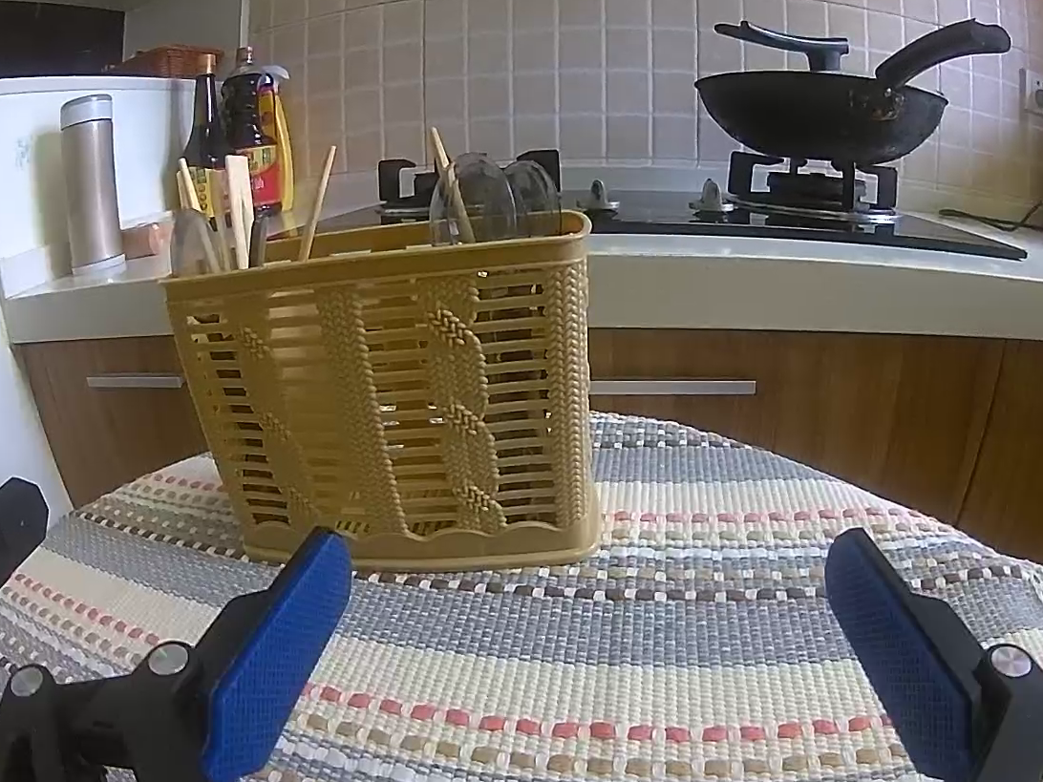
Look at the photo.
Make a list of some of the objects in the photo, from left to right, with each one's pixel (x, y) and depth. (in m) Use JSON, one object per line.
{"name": "yellow plastic basket", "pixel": [397, 393], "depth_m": 0.221}
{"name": "black gas stove", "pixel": [762, 197], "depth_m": 0.646}
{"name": "black wok", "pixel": [822, 113], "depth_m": 0.526}

